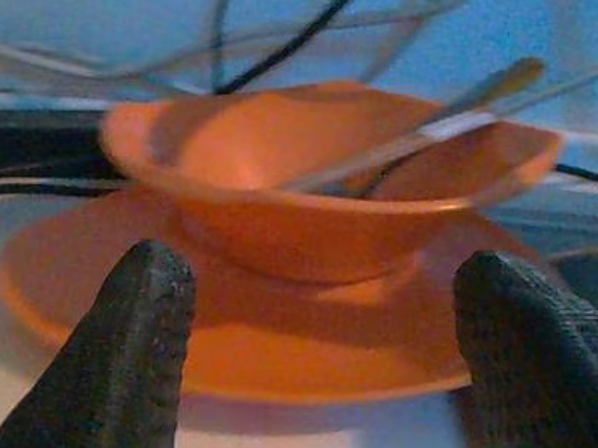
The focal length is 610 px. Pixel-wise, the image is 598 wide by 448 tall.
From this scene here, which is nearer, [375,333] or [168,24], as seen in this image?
[375,333]

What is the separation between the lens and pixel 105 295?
8.5 centimetres

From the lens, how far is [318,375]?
0.671ft

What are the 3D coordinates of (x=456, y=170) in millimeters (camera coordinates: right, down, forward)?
(73, -24, 285)

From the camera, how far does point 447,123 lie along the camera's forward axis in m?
0.30

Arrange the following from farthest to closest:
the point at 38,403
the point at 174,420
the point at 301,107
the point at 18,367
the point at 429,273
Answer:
the point at 301,107 → the point at 429,273 → the point at 18,367 → the point at 174,420 → the point at 38,403

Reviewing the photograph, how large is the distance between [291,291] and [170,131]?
0.359 ft

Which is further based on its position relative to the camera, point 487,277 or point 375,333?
point 375,333

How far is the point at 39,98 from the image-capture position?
423mm

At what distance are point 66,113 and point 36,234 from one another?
16.3 centimetres

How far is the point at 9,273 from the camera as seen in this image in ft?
0.78

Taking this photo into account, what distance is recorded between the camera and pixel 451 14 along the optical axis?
0.39 m

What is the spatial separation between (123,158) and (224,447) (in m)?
0.11

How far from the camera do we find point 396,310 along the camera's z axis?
9.75 inches

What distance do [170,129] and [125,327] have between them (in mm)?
243

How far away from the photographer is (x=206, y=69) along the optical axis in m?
0.41

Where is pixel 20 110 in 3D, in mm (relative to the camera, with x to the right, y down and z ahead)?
(-194, -79, 415)

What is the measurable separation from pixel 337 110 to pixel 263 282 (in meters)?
0.13

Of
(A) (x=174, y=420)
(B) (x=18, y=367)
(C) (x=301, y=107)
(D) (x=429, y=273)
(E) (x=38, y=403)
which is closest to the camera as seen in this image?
(E) (x=38, y=403)

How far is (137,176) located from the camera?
216mm

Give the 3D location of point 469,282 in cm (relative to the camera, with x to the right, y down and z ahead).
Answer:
(2.8, 1.0, 9.9)

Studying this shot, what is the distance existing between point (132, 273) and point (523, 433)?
0.189 feet
